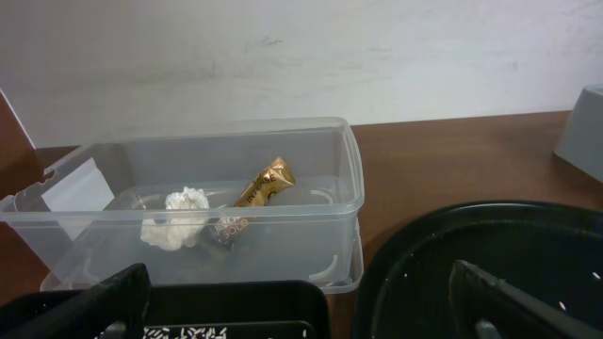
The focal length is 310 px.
**Question:** I need to center on the gold-brown wrapper located at (275, 179). Shift left or right?
**Answer:** left

**Question:** How much reach is still needed along the approach axis to get level with the gold-brown wrapper located at (275, 179) in cm? Roughly is fine.
**Answer:** 28 cm

